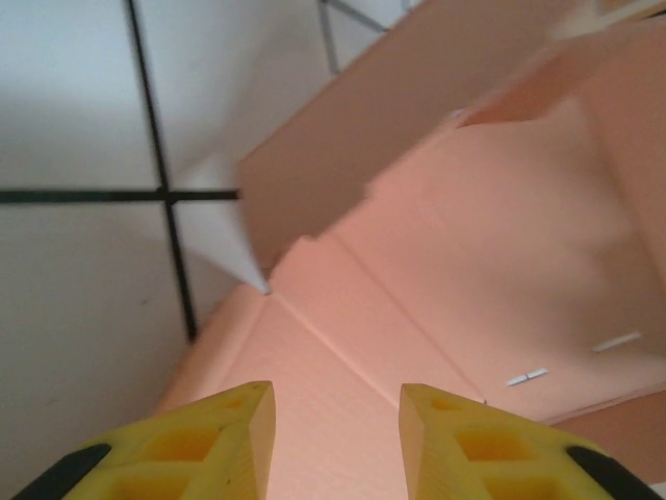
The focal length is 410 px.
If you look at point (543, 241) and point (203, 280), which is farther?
point (543, 241)

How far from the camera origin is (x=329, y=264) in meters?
0.168

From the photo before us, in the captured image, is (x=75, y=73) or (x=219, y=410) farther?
(x=75, y=73)

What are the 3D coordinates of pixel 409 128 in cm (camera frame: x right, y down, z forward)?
(2.1, -3.2, 10.8)

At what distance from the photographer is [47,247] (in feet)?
0.313

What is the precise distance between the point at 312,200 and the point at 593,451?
89 millimetres

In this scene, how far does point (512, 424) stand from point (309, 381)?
0.304 feet

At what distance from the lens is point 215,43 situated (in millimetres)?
145

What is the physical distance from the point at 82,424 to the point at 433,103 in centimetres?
11.5

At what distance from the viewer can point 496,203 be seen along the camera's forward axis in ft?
0.516

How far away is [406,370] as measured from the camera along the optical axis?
20.0 cm

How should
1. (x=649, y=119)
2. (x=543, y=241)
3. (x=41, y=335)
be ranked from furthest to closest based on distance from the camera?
(x=543, y=241), (x=649, y=119), (x=41, y=335)

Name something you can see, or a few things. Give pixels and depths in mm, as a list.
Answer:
- creased panel [437,282]: 186 mm

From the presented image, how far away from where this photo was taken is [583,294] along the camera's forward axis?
7.04 inches

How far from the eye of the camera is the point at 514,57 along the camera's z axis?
0.323 feet

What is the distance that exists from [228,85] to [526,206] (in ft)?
0.391

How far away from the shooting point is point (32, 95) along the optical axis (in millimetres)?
98

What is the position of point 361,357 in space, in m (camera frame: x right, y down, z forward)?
(0.013, 0.045, 0.177)
